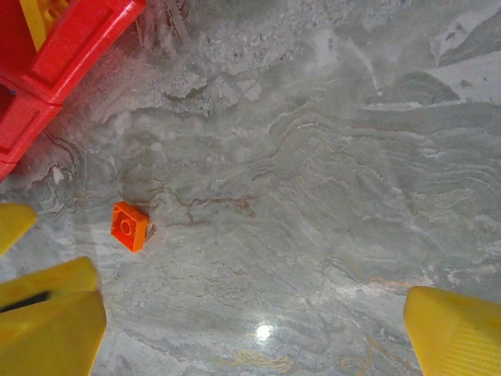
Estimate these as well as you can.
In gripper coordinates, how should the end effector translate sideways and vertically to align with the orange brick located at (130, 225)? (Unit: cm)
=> 9.9 to the left and 6.1 down
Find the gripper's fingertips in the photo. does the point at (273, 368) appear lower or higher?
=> lower
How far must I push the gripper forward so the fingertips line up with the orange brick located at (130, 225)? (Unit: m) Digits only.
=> 0.141
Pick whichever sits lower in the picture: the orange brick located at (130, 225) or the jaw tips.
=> the jaw tips
